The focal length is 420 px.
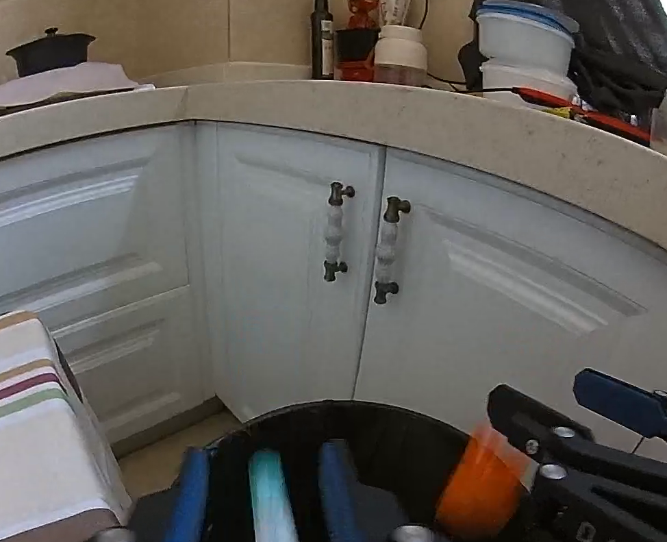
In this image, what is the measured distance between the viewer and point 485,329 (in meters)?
0.390

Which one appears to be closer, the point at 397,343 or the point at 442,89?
the point at 397,343

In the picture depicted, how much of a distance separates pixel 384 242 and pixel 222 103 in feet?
1.097

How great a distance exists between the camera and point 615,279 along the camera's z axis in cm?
28.3

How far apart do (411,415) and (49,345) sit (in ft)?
0.984

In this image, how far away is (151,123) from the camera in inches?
23.78

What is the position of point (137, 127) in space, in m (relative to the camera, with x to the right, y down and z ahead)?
(-0.300, -0.245, 0.598)

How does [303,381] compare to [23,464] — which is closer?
[23,464]

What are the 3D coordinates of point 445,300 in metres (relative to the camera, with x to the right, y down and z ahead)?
(0.115, 0.027, 0.419)

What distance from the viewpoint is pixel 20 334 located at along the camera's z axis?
27.0cm

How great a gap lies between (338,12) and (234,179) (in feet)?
1.712

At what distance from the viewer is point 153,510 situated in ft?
0.248

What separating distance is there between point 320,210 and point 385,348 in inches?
7.25

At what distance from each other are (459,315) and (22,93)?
2.341ft

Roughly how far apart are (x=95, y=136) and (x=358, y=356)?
0.511 meters

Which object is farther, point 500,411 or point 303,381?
point 303,381

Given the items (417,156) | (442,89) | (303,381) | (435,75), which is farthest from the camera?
(435,75)

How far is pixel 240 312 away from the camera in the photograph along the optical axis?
0.727m

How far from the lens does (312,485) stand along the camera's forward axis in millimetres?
330

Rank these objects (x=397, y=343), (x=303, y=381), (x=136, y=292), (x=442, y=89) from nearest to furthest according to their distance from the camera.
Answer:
(x=397, y=343), (x=303, y=381), (x=136, y=292), (x=442, y=89)

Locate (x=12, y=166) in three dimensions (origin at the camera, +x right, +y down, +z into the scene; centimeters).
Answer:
(-45.0, -18.1, 47.0)

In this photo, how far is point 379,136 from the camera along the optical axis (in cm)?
39.6

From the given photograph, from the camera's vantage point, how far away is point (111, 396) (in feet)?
2.391
